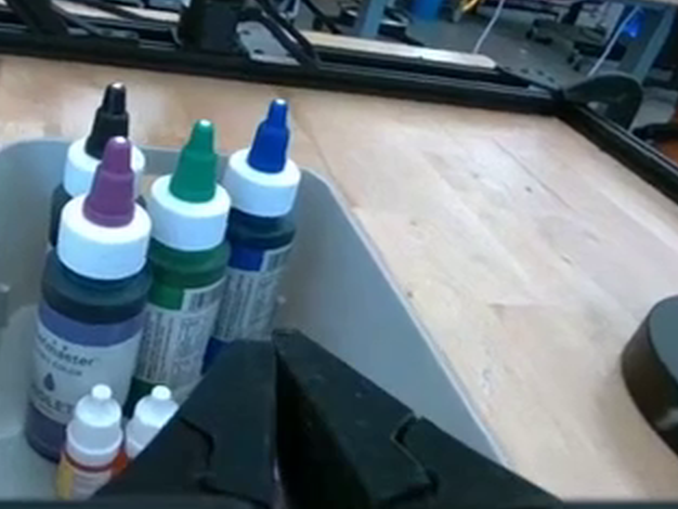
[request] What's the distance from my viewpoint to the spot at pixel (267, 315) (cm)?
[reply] 28.6 cm.
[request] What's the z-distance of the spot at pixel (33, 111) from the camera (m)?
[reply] 0.457 m.
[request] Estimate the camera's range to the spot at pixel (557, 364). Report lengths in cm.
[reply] 38.2 cm.
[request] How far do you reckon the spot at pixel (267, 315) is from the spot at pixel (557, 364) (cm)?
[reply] 17.0 cm.
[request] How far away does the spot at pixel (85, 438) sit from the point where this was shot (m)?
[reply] 0.205 m.
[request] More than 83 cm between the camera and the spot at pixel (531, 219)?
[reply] No.
